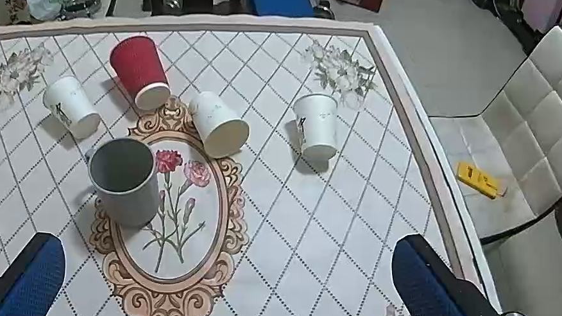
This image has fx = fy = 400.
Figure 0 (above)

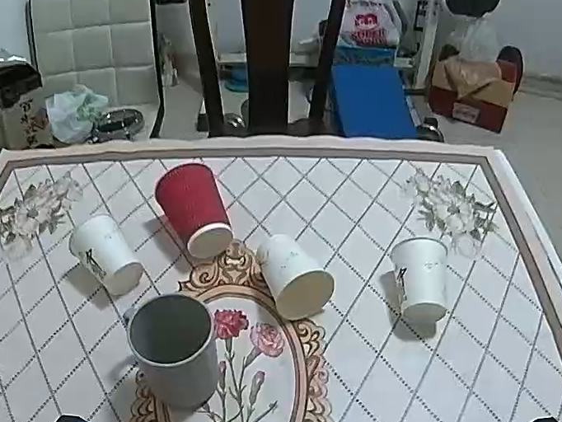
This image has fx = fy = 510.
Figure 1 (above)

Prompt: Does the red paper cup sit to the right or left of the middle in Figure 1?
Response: left

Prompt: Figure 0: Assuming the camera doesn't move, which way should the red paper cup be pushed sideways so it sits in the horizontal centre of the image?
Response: right

